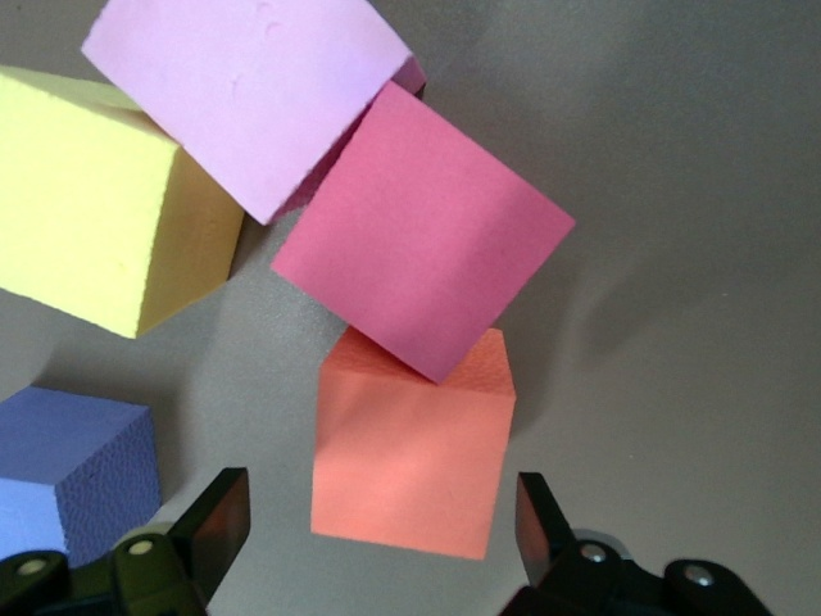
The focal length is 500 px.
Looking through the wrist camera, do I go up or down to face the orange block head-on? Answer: up
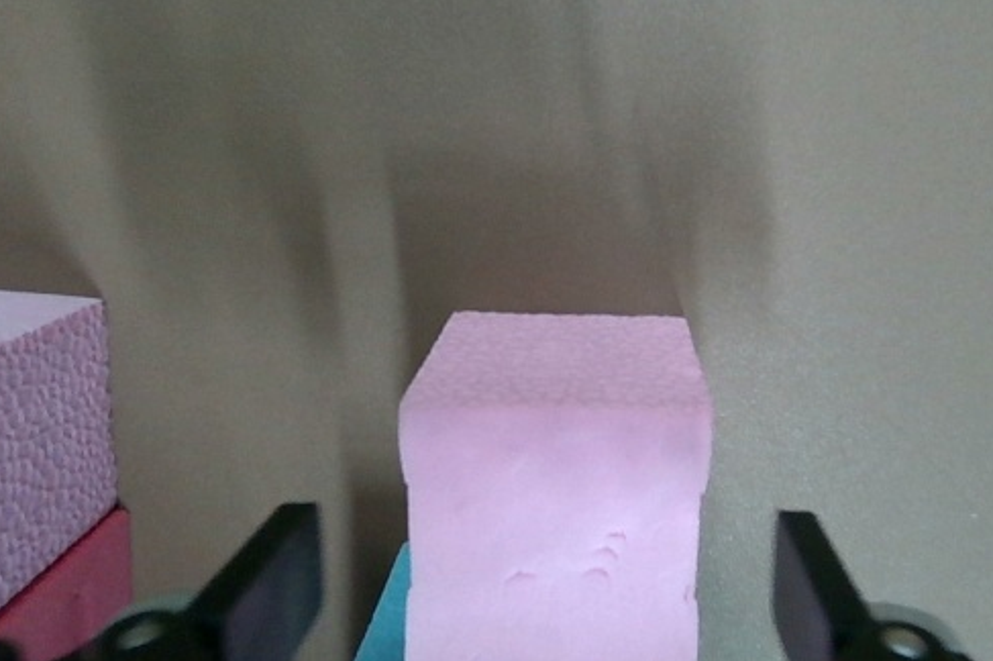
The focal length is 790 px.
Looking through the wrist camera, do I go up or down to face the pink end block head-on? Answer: up
